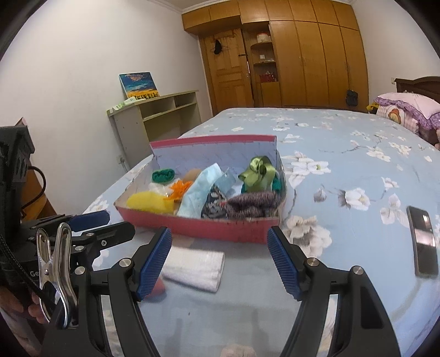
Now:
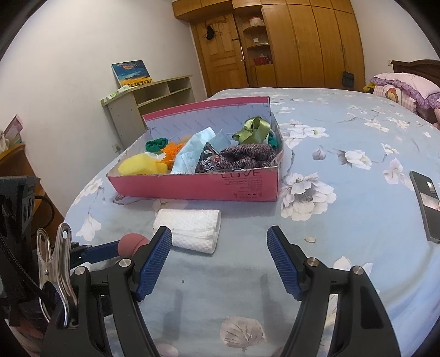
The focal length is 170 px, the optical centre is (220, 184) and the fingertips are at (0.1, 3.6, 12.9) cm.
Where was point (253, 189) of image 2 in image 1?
[256, 234]
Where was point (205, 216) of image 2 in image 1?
[211, 258]
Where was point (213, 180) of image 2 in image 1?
[219, 226]
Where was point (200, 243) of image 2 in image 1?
[206, 282]
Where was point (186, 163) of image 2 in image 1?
[193, 203]
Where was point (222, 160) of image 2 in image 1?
[229, 208]
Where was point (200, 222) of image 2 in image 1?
[206, 264]
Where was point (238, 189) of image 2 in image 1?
[242, 234]
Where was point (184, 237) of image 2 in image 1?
[191, 276]
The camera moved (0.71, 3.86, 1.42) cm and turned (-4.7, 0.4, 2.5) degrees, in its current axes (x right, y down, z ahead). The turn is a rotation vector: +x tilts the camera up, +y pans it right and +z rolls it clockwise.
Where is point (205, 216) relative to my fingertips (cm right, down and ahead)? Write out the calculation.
In image 1: (211, 258)
Lens distortion: too large to triangulate
Depth ~ 18.1 cm
Right of the camera = (x - centre x) * depth / focal length = (205 - 220) * 18.1 / 170 = -1.6 cm
Down from the camera = (y - centre y) * depth / focal length = (216 - 184) * 18.1 / 170 = 3.4 cm
From the fingertips = (right, down, depth) - fingertips = (-1.6, 3.4, 18.1) - (0.1, 3.6, 12.9) = (-1.7, -0.2, 5.2) cm
Between the fingers? no
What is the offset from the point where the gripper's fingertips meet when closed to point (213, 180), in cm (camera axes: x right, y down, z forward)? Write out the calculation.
In image 1: (219, 226)
Lens distortion: small
With the camera's turn undone = (219, 226) rotated by (4.7, -0.4, -2.5) degrees = (219, 211)
Shift in y = 211 - 180 = 31 px
Pixels from centre = 211 - 184 = 27 px
Depth = (focal length * move down - pixels from centre * move ahead) / shift = (170 * 3.86 - 27 * 1.42) / 31 = (656.2 - 38.34) / 31 = 617.86 / 31 = 19.9 cm
Right of the camera = (x - centre x) * depth / focal length = (213 - 220) * 19.9 / 170 = -0.8 cm
Down from the camera = (y - centre y) * depth / focal length = (180 - 184) * 19.9 / 170 = -0.5 cm
From the fingertips = (right, down, depth) - fingertips = (-0.8, -0.5, 19.9) - (0.1, 3.6, 12.9) = (-0.9, -4.1, 7.0) cm
Between the fingers? no
